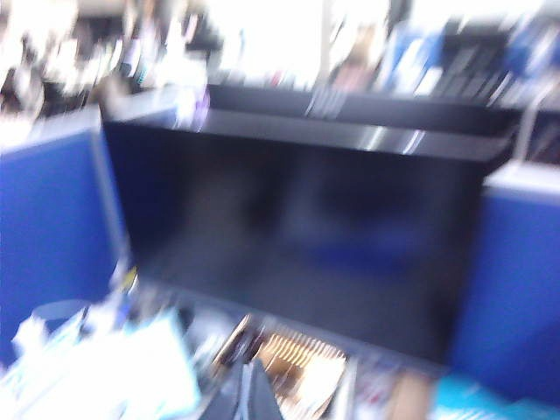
The blurred monitor near 297,236: more than 94 centimeters from the lens or not? (Y/N) -> N.
The surface at 407,274: more than 130 centimeters from the lens or not? (Y/N) -> N.
The surface at 303,199: more than 90 centimeters from the lens or not? (Y/N) -> N.
